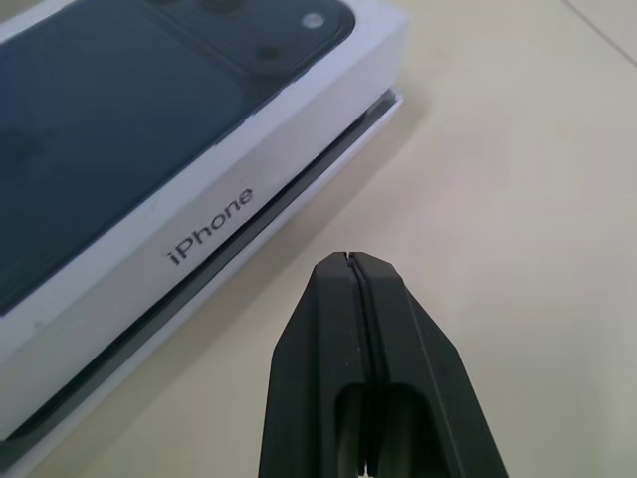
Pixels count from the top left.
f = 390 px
**Could you estimate how far the white box located at column 344, row 134 is from the camera?
A) 67 mm
B) 145 mm**
B)

**Estimate the true distance between the white box located at column 344, row 134 and the spot at pixel column 246, row 100.
A) 47 mm
B) 28 mm**
A)

**What depth would a depth sensor at the camera report for the spot at pixel column 246, row 100?
A) 295 mm
B) 110 mm
C) 180 mm**
B)

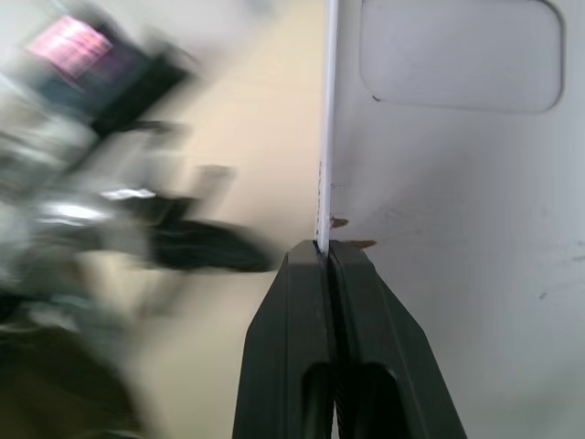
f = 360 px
**Could you estimate how far the spot at pixel column 35, row 226 is from the camera?
A) 284 mm
B) 142 mm**
A)

**Estimate the true distance between the spot at pixel column 110, row 219 and the spot at pixel column 330, row 425.
A) 109 mm
B) 160 mm
C) 236 mm**
C)

**What depth would a depth sensor at the camera report for the spot at pixel column 265, row 316?
A) 68 mm
B) 22 mm
C) 38 mm**
A)

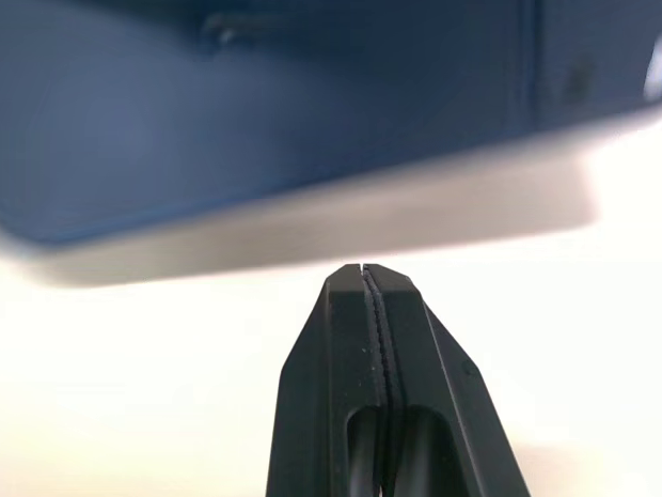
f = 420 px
**Could you estimate how far the spot at pixel column 393, row 475 is from the camera?
A) 127 mm
B) 64 mm
C) 90 mm**
B)

**Estimate the true distance between the spot at pixel column 438, row 358 and the spot at pixel column 393, row 475. [millimetres]**
19 mm.

**What depth would a depth sensor at the camera report for the spot at pixel column 408, row 327?
A) 23 mm
B) 121 mm
C) 40 mm
D) 69 mm**
D)

